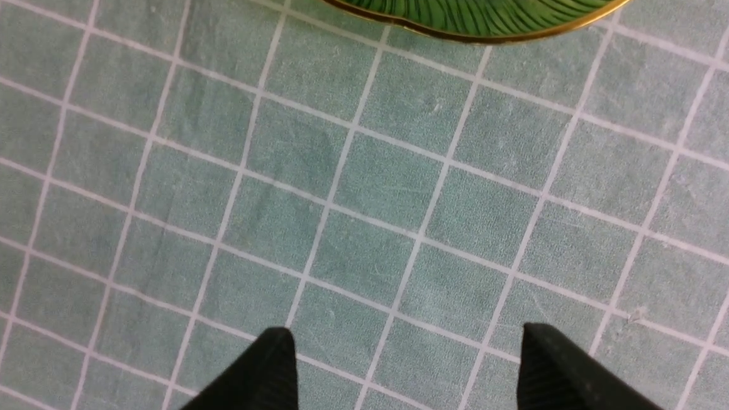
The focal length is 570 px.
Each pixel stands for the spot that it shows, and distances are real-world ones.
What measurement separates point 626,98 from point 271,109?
171 millimetres

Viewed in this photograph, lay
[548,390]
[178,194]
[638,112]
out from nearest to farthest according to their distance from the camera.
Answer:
[548,390], [638,112], [178,194]

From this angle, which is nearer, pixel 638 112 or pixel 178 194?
pixel 638 112

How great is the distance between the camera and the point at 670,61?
0.855 feet

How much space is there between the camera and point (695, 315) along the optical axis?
10.53 inches

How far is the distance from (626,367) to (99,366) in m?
0.275

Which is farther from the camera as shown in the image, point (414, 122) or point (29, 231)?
point (29, 231)

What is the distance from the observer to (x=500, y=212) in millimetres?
278

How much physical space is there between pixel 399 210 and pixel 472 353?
0.264 feet

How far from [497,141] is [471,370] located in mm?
115

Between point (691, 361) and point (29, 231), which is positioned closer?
point (691, 361)

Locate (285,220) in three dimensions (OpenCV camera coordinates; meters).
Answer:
(-0.040, 0.008, 0.293)

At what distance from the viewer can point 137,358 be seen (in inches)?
12.24

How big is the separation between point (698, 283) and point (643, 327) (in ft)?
0.108

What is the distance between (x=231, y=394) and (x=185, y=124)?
0.231m

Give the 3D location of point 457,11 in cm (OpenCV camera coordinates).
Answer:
(4.1, -8.5, 25.1)

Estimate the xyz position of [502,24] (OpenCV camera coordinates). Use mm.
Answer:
(59, -76, 243)

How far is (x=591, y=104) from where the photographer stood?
268 mm

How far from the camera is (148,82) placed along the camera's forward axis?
298 millimetres

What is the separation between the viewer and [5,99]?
1.015 feet

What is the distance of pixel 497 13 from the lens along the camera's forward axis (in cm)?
24.9

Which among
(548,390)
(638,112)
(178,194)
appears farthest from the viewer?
(178,194)

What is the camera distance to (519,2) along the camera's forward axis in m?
0.254
